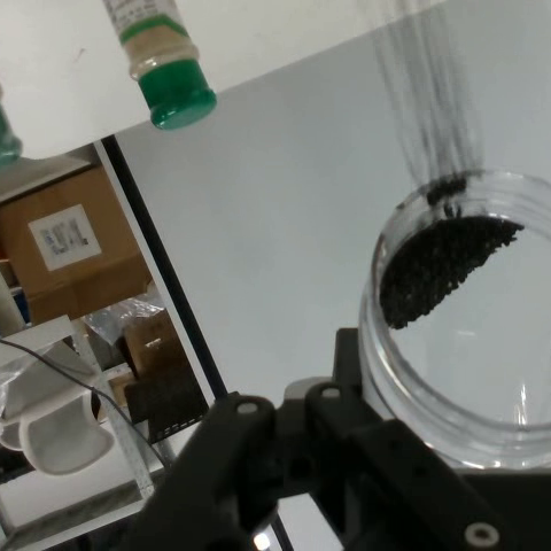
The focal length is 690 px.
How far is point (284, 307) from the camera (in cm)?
97.3
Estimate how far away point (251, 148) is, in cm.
94.9
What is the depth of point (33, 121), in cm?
60.6
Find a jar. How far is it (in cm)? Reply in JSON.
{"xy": [162, 52], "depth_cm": 35.1}
